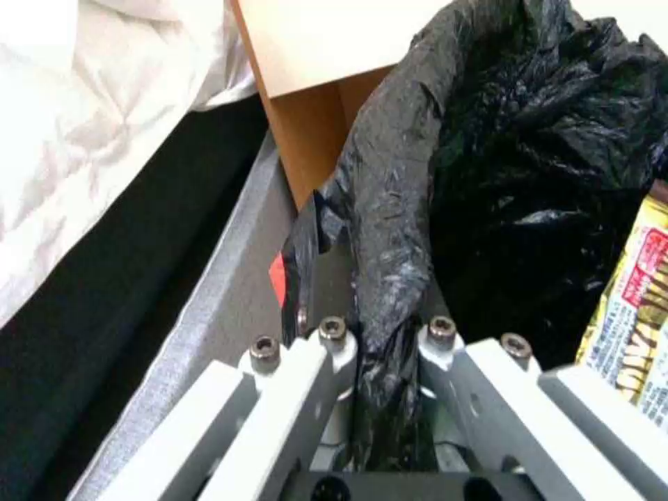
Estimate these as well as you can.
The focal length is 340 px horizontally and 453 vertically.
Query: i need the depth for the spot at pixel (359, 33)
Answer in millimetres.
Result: 450
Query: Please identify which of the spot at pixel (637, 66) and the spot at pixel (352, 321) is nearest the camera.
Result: spot at pixel (352, 321)
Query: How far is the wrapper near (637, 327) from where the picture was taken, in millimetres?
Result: 173
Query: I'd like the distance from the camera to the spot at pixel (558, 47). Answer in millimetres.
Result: 160
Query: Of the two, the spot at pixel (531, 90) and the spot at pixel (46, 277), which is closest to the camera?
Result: spot at pixel (531, 90)
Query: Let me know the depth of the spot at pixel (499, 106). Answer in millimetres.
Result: 170
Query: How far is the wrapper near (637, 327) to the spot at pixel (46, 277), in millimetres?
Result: 434
